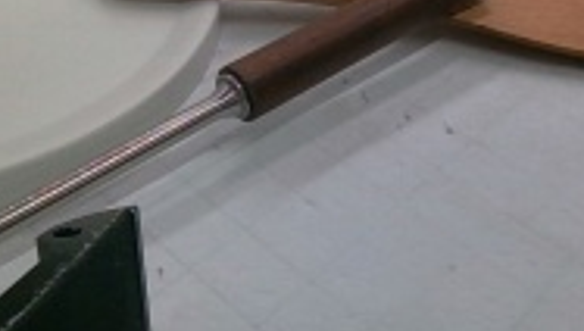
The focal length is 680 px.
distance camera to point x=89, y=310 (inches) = 3.4
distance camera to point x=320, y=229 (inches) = 7.2
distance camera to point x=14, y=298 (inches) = 3.0
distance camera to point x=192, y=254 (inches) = 6.9
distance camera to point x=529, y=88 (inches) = 9.4
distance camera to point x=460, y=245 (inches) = 7.2
